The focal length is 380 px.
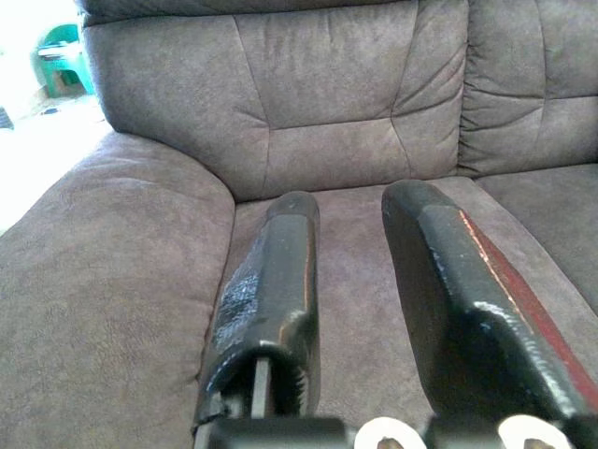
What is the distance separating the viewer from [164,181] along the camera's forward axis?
23.29 inches

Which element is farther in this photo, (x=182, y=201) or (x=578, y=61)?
(x=578, y=61)

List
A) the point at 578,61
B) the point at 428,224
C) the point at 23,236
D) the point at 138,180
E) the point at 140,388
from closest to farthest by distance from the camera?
the point at 428,224 < the point at 140,388 < the point at 23,236 < the point at 138,180 < the point at 578,61

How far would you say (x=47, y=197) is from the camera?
536mm

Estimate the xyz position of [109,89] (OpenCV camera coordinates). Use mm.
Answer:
(-325, -226, 650)

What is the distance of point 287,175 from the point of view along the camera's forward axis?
69.6 centimetres

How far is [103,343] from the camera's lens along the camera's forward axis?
1.118 feet

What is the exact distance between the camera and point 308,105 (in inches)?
26.36

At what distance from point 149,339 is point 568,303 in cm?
48.8

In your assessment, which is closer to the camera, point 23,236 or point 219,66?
point 23,236

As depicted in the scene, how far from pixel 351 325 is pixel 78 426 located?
28.0 cm

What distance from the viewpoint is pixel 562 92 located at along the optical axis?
0.701 m

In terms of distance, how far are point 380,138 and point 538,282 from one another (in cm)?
35.2

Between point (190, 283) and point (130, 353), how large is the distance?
0.406 ft

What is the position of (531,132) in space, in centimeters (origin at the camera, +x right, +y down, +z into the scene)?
(44.4, -16.9, 71.9)

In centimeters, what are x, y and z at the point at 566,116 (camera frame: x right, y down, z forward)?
(50.4, -19.6, 70.8)

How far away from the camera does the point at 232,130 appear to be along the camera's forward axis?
26.19 inches

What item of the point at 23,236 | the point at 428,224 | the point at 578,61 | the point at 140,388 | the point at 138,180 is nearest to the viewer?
the point at 428,224

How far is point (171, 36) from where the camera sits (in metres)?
0.631

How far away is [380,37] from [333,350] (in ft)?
1.746

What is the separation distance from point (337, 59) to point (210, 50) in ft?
0.713

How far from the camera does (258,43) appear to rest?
64.2 centimetres

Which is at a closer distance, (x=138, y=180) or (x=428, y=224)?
(x=428, y=224)
